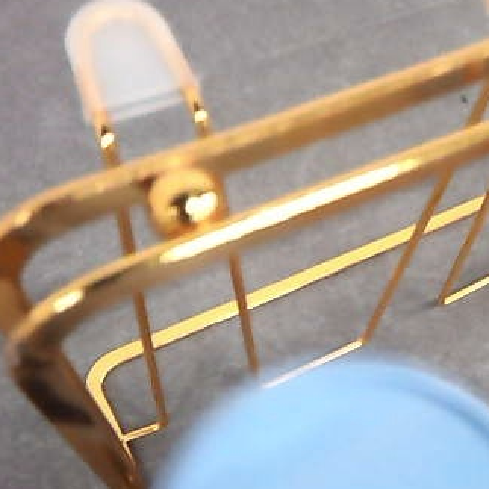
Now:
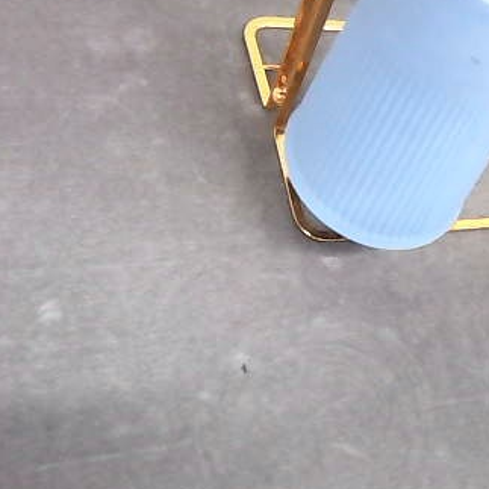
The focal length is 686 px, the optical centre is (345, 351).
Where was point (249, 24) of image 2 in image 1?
[91, 373]
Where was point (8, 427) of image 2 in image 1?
out of view
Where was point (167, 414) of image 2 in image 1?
out of view
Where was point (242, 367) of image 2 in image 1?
out of view
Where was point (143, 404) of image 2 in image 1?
out of view
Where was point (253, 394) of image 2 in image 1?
out of view
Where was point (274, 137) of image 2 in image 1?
out of view
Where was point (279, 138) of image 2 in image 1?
out of view
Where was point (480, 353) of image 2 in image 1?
out of view
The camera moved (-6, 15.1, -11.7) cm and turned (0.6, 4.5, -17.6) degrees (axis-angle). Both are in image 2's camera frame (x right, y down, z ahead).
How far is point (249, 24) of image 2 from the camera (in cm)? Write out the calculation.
In image 1: (91, 373)
Lens distortion: small
Without the rotation = (91, 373) rotated by (-0.6, -4.5, 17.6) degrees = (33, 292)
Parallax in y = 292 - 24 = 268 px
Pixels from centre = 292 - 351 = -59 px
Depth = (focal length * move down - pixels from centre * move ahead) / parallax = (686 * 15.1 - (-59) * (-11.7)) / 268 = (10358.6 - 690.3) / 268 = 9668.3 / 268 = 36.1 cm
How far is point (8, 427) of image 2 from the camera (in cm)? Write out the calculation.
In image 1: out of view, so can't triangulate
Depth: about 25.8 cm
